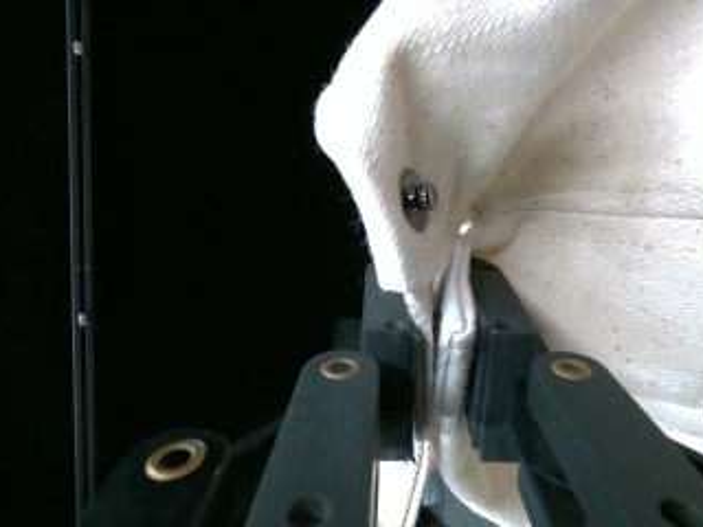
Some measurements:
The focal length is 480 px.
Kindly provide the distance between the spot at [269, 209] and the spot at [253, 277]. (in centimetres)
16.6 centimetres
what depth is the spot at [60, 154] at
(in centimetres)
93.5 centimetres
Estimate depth: the spot at [190, 207]. (in centimetres)
106.3 centimetres
Determine the distance from the spot at [84, 484] to the spot at [190, 207]. (in centimetres)
63.6 centimetres
